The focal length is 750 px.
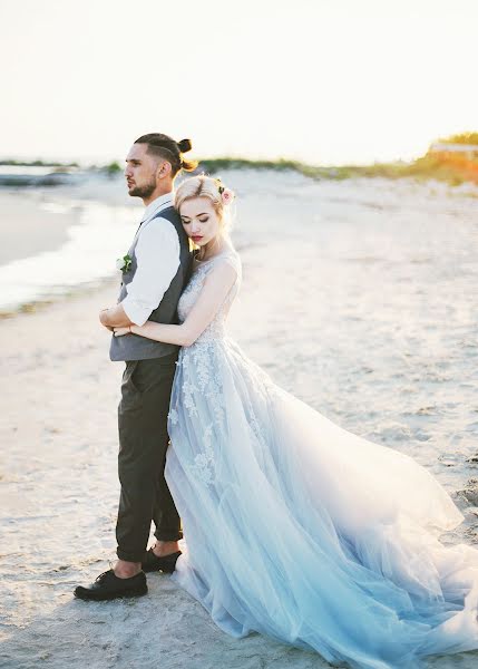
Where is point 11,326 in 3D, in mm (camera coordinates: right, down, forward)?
(-3088, -114, 10125)

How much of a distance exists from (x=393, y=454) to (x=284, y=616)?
1.08 metres

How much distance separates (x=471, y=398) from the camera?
623cm

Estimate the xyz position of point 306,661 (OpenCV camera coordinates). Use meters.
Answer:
(0.29, 1.39, 3.18)

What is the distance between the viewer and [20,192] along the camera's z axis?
144 ft

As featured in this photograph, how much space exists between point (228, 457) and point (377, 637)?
1004 mm

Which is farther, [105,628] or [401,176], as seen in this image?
[401,176]

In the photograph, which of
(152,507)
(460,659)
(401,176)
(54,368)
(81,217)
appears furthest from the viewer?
(401,176)

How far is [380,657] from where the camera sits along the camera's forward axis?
10.2ft

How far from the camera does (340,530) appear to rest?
3.59 m

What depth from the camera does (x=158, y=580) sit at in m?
3.92

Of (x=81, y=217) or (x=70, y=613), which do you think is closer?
(x=70, y=613)

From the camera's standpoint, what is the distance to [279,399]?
370cm

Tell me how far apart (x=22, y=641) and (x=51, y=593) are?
0.42m

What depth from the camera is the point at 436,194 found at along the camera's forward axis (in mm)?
26375

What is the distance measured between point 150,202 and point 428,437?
2960 mm

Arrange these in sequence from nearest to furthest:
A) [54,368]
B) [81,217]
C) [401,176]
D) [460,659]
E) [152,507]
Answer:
1. [460,659]
2. [152,507]
3. [54,368]
4. [81,217]
5. [401,176]

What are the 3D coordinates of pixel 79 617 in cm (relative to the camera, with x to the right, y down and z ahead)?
(-77, 136, 358)

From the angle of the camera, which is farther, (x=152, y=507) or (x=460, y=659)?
(x=152, y=507)

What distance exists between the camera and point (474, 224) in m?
18.5

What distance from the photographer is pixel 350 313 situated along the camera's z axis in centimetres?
988

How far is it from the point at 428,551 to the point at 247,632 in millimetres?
918

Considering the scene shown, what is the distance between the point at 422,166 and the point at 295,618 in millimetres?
31966
